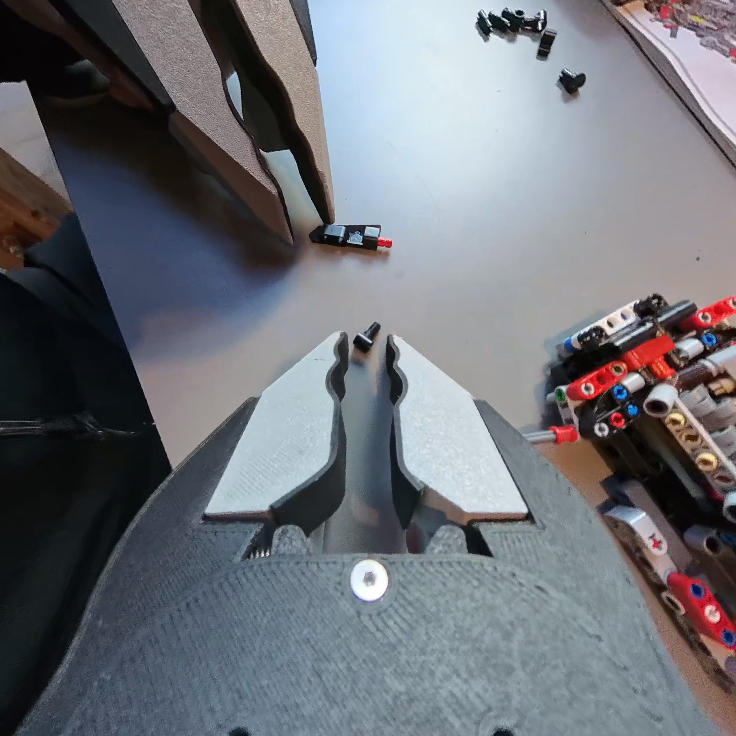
**Question:** How far is the surface at (408, 134) to the surface at (111, 539)? I need it in millimetres.
**Answer:** 285 millimeters

**Question:** The surface at (72, 391) to the surface at (17, 187), how far? I need it in millimetres.
**Answer:** 938 millimeters

**Question:** The surface at (17, 187) — depth? I need it in millimetres.
**Answer:** 712 millimeters

